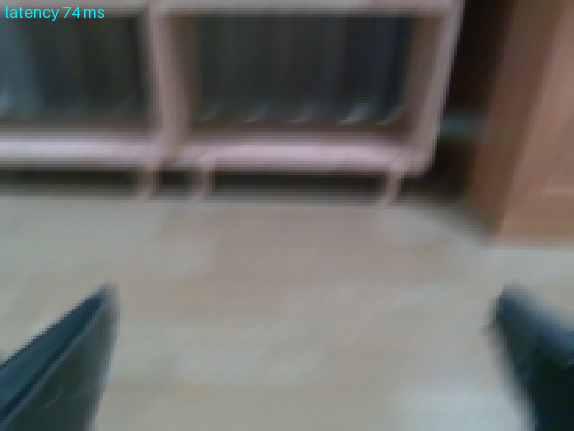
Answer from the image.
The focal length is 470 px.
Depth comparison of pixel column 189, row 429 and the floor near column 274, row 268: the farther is the floor near column 274, row 268.
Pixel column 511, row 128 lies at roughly 954 mm from the camera.
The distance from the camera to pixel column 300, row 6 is 883 mm.
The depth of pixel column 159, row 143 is 1109 mm.
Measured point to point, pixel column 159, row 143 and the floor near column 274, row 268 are 433 mm apart.
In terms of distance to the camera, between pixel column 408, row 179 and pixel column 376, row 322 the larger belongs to pixel column 408, row 179.
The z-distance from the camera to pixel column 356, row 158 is 1123 mm.
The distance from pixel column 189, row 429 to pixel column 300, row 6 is 754 mm.
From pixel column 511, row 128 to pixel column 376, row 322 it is 485 mm.
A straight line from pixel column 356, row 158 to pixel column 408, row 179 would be 187 mm long.
